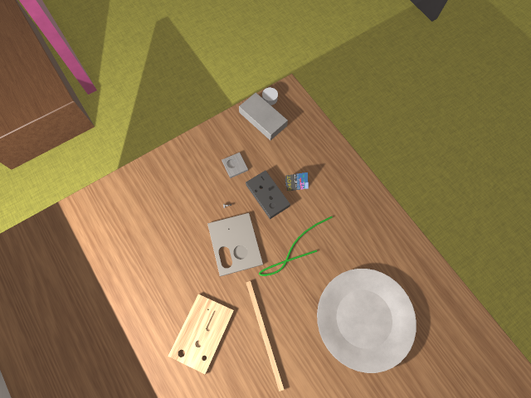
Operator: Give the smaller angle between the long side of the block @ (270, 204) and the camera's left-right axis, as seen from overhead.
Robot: 56°
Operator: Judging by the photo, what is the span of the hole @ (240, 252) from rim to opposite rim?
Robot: 3.8 cm
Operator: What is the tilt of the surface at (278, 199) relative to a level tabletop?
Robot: 1°
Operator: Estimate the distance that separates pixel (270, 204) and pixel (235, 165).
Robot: 16.3 cm
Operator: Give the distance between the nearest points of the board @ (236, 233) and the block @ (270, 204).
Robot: 4.0 cm
